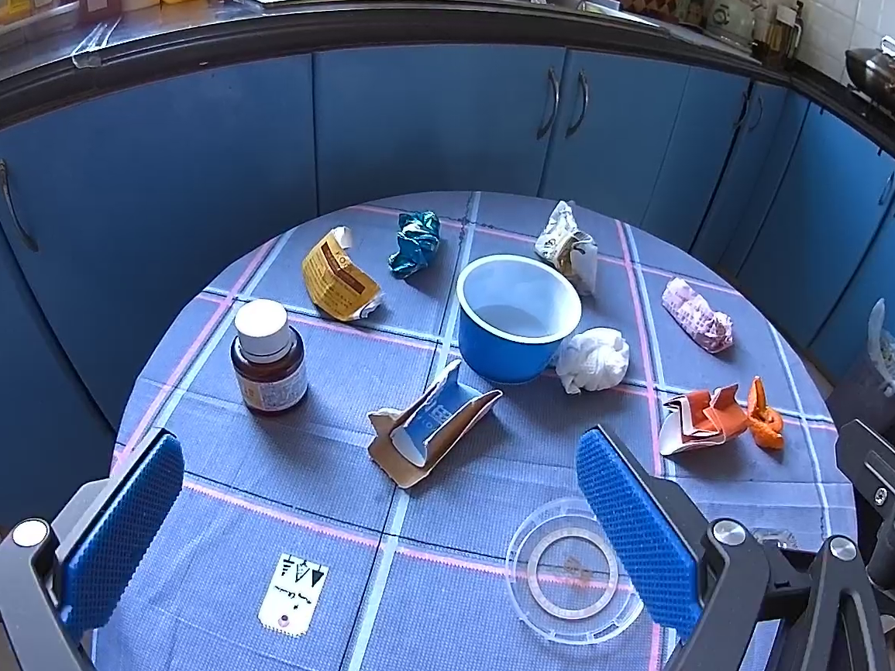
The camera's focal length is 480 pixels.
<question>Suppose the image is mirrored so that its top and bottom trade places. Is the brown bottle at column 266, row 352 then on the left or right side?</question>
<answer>Left</answer>
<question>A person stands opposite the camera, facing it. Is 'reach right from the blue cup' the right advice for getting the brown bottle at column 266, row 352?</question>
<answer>Yes</answer>
